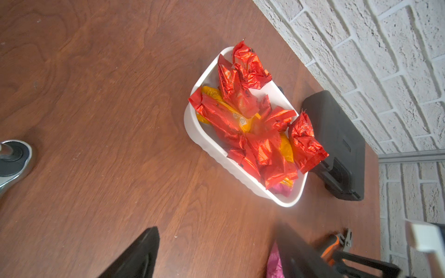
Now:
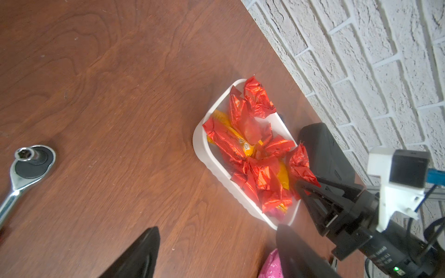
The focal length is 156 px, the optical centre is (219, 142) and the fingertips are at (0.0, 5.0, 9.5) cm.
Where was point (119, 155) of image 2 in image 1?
[104, 144]
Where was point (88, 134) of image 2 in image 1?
[67, 125]
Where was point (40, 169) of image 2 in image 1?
[16, 166]
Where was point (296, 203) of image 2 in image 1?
[302, 177]
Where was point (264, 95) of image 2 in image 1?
[256, 62]
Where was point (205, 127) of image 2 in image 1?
[192, 101]
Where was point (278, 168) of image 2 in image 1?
[279, 140]
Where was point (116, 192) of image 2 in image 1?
[107, 183]
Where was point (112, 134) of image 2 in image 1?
[94, 122]
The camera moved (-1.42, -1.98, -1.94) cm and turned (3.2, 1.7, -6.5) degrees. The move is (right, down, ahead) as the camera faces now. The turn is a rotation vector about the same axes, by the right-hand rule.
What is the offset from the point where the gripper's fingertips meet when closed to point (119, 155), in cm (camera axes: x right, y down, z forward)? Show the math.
In image 1: (104, 144)
Lens distortion: small
Without the rotation = (104, 144) rotated by (-3.2, -1.7, 6.5) degrees = (97, 139)
Parallax in x = 97 - 119 = -22 px
Pixels from centre = 97 - 219 = -122 px
Depth = (focal length · move right - pixels from centre · move ahead) / parallax = (156 · (-1.42) - (-122) · (-1.94)) / (-22) = (-221.52 - 236.68) / (-22) = -458.2 / (-22) = 20.8 cm
Right of the camera ≈ -13.4 cm
Down from the camera ≈ 1.6 cm
Offset = (right, down, depth) - fingertips = (-13.4, 1.6, 20.8) - (0.0, 5.0, 9.5) = (-13.4, -3.4, 11.3) cm
Between the fingers? no
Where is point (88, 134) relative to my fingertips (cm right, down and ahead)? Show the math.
In image 1: (67, 125)
Lens distortion: small
Without the rotation = (67, 125) rotated by (-3.2, -1.7, 6.5) degrees = (61, 116)
Parallax in x = 61 - 88 = -27 px
Pixels from centre = 61 - 219 = -158 px
Depth = (focal length · move right - pixels from centre · move ahead) / parallax = (156 · (-1.42) - (-158) · (-1.94)) / (-27) = (-221.52 - 306.52) / (-27) = -528.04 / (-27) = 19.6 cm
Right of the camera ≈ -16.6 cm
Down from the camera ≈ -0.9 cm
Offset = (right, down, depth) - fingertips = (-16.6, -0.9, 19.6) - (0.0, 5.0, 9.5) = (-16.6, -5.9, 10.1) cm
Between the fingers? no
